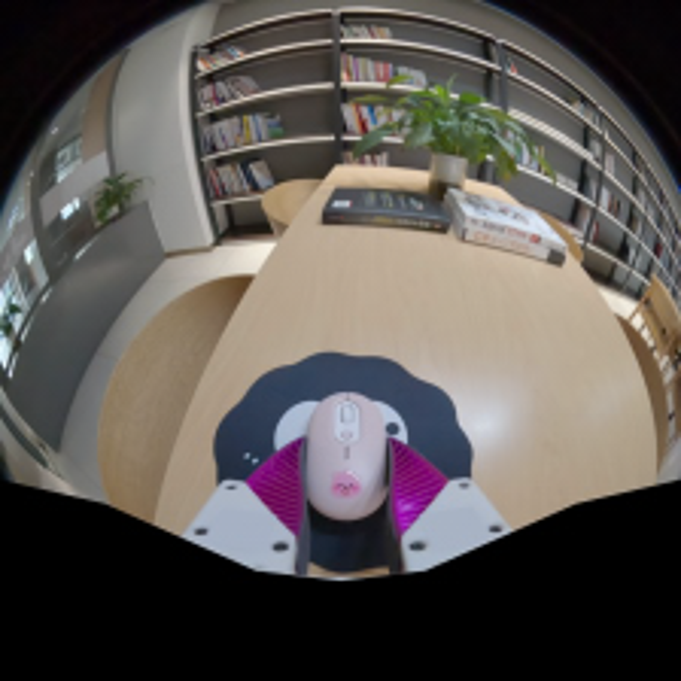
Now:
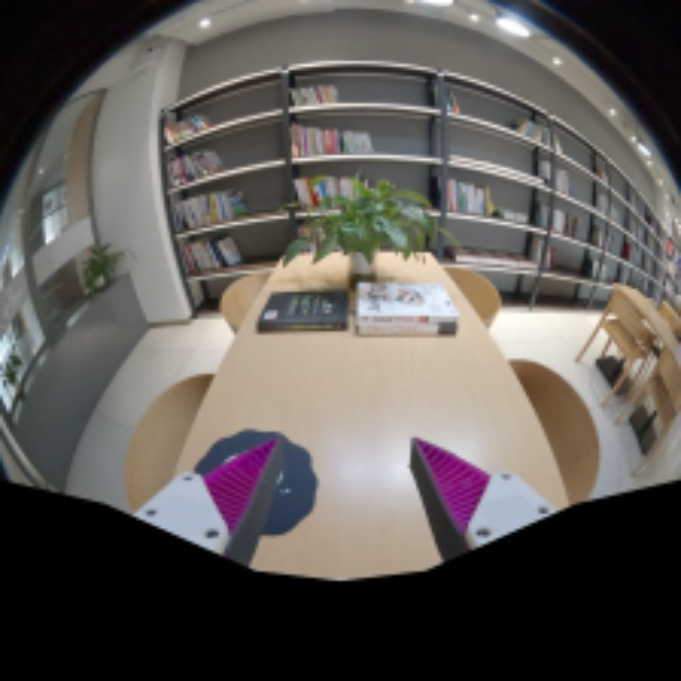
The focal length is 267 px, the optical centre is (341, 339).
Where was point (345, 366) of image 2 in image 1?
[461, 273]
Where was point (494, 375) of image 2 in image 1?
[605, 320]
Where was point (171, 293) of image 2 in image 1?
[193, 218]
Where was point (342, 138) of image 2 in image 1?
[396, 71]
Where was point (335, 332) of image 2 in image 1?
[433, 234]
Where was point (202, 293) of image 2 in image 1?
[227, 219]
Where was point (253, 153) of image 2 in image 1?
[296, 79]
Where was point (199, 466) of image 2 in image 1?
[228, 424]
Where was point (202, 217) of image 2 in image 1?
[233, 138]
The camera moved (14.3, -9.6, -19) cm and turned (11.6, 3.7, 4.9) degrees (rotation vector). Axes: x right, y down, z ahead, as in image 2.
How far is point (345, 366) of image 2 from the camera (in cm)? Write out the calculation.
Match in image 1: (461, 273)
Lens distortion: too large to triangulate
Estimated depth ≈ 58.2 cm
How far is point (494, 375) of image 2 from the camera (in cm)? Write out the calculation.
Match in image 1: (605, 320)
Lens distortion: too large to triangulate
Estimated depth ≈ 53.0 cm
